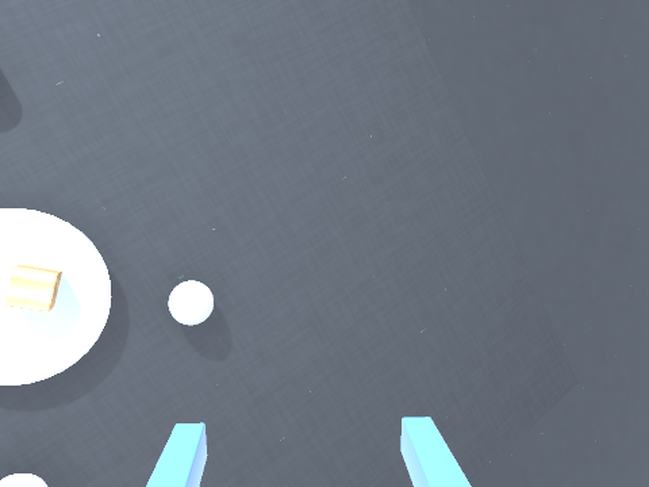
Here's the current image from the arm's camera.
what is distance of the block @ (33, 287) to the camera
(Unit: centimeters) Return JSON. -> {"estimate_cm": 37.6}
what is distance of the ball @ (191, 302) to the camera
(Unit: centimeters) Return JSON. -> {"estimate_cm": 42.3}
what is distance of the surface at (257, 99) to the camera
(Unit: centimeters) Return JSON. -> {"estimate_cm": 48.5}
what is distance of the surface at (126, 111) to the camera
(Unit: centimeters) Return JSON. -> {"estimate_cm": 43.4}
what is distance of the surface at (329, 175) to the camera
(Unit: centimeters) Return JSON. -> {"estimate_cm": 52.0}
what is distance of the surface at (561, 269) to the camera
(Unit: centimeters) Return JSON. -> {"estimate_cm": 196.3}
